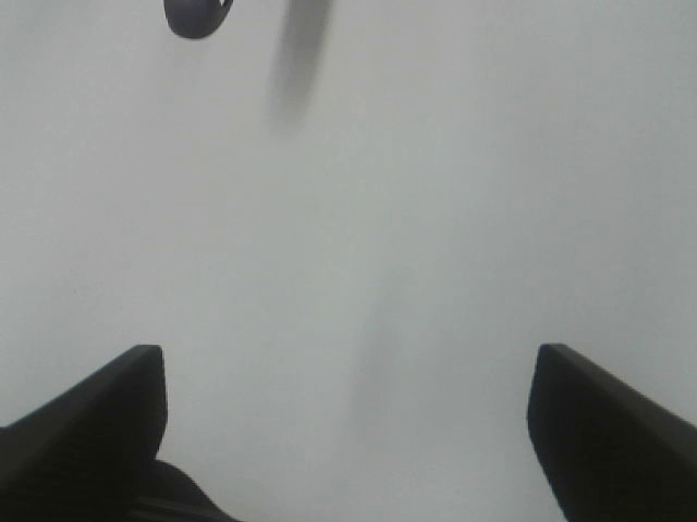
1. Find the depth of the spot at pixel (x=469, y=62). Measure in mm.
409 mm
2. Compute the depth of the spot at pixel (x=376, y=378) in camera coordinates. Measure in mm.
351 mm
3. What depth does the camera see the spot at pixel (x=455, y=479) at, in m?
0.340 m
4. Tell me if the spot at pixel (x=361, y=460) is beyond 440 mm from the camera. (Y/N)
N
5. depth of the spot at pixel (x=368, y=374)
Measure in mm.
351 mm
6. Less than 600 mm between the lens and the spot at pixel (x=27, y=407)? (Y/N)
Y
